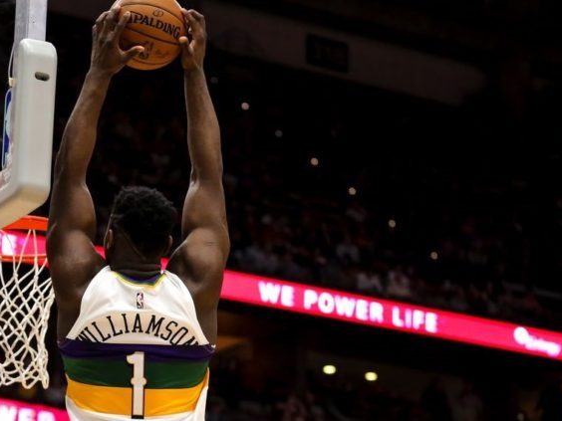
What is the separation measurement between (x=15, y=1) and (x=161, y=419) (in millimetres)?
1675

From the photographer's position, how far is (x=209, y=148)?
493 cm

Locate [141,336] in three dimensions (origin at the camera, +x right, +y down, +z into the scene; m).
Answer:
(-0.28, 0.26, 4.41)

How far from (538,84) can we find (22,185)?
22138 millimetres

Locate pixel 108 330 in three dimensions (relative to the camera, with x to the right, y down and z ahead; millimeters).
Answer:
(-347, 242, 4378)

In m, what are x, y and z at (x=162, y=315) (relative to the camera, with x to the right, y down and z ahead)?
(-0.24, 0.21, 4.42)

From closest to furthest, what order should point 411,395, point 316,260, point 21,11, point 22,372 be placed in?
point 21,11
point 22,372
point 316,260
point 411,395

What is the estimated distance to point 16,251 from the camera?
33.5ft

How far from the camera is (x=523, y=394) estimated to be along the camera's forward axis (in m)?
26.8

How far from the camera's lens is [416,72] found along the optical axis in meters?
25.6

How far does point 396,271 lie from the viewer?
67.9ft

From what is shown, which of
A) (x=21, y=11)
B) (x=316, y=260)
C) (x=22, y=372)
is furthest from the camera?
(x=316, y=260)

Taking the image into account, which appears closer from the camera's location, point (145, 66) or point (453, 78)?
point (145, 66)

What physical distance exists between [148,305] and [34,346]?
12425 millimetres

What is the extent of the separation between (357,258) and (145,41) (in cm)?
1575

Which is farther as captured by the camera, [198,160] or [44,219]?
[44,219]

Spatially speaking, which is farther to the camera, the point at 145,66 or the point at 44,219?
the point at 44,219

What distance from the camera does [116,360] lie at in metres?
4.39

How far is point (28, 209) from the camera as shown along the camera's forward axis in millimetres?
4862

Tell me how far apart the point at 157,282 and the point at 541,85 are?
22385mm

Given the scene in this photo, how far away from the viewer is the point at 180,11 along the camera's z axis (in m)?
5.18

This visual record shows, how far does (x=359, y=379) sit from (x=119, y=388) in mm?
20189

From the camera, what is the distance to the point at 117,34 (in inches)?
189
